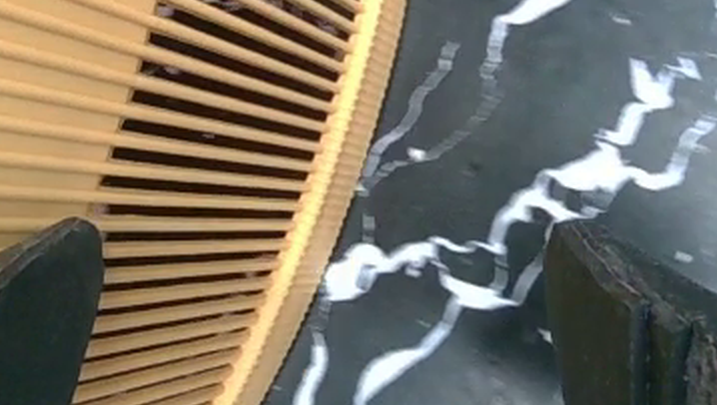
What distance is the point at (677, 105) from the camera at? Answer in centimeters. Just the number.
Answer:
22
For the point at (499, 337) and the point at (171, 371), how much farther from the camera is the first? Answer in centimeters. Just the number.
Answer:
4
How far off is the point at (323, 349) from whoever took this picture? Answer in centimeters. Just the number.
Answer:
25
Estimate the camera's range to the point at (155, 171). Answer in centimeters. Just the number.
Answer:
17
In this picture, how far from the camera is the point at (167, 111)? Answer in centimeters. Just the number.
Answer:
17
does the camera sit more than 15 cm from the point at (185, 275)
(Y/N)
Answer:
Y
